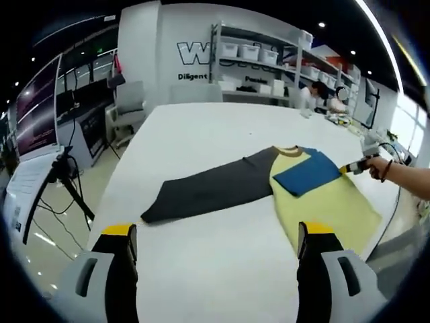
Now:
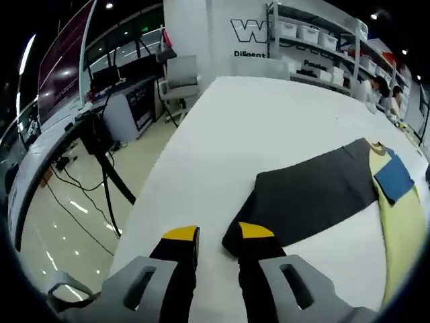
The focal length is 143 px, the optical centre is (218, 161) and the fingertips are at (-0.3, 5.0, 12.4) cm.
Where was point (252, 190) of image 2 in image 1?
[159, 193]
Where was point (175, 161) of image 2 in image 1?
[122, 182]
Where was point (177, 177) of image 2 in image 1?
[123, 192]
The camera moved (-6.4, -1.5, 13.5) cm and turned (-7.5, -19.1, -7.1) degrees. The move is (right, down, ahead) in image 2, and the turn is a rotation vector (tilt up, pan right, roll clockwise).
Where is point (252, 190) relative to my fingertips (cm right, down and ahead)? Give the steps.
Same point in image 1: (159, 193)
Lens distortion: too large to triangulate
Depth ≈ 17.7 cm
Right of the camera ≈ 4.5 cm
Down from the camera ≈ 3.8 cm
Offset = (right, down, depth) - fingertips = (4.5, 3.8, 17.7) - (-0.3, 5.0, 12.4) = (4.8, -1.2, 5.3) cm
Between the fingers? no
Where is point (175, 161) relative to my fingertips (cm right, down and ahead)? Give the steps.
Same point in image 1: (122, 182)
Lens distortion: too large to triangulate
Depth ≈ 23.6 cm
Right of the camera = (x - centre x) × depth / focal length = (175 - 218) × 23.6 / 143 = -7.1 cm
Down from the camera = (y - centre y) × depth / focal length = (161 - 161) × 23.6 / 143 = 0.0 cm
Offset = (right, down, depth) - fingertips = (-7.1, 0.0, 23.6) - (-0.3, 5.0, 12.4) = (-6.8, -5.0, 11.2) cm
Between the fingers? no
